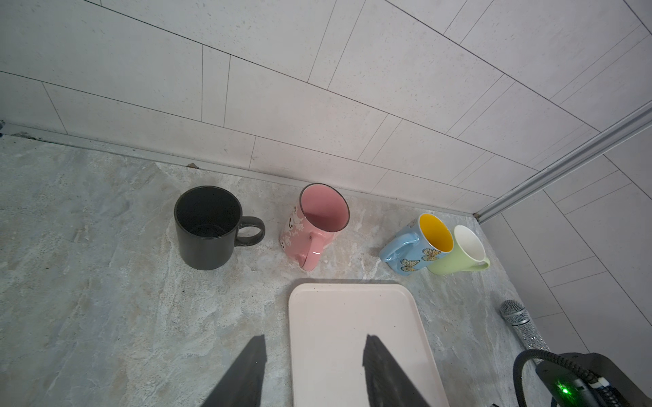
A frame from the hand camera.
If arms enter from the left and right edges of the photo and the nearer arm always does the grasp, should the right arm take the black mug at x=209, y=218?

no

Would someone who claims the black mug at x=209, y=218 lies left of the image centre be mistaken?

no

